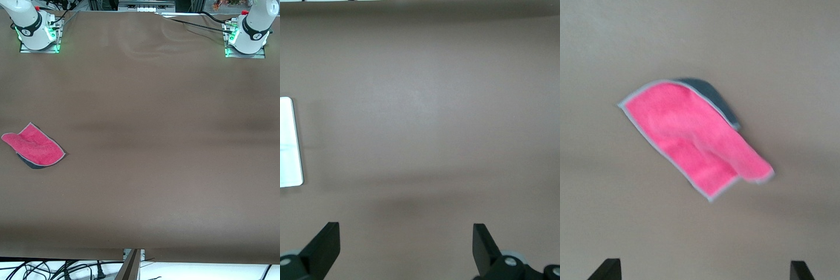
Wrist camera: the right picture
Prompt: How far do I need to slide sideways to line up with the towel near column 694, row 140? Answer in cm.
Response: 4.2 cm to the left.

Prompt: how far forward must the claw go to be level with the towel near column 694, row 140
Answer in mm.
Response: About 338 mm.

